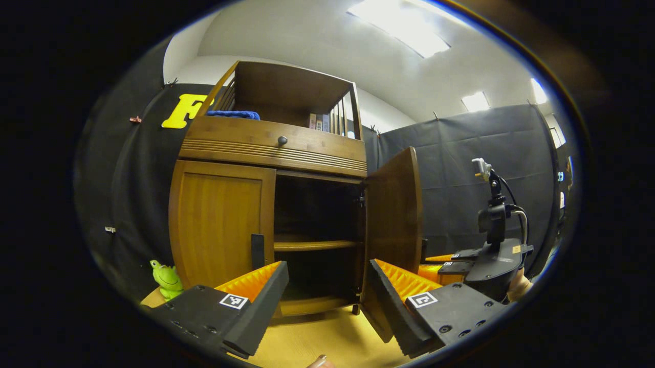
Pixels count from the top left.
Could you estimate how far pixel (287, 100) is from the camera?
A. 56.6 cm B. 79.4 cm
B

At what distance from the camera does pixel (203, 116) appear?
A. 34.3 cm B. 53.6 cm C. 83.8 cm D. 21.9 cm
A

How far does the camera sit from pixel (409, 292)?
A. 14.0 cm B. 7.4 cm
B

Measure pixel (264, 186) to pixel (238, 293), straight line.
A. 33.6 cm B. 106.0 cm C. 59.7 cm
A

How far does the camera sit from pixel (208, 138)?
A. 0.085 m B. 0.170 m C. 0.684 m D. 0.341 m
D

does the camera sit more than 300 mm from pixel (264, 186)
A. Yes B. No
A

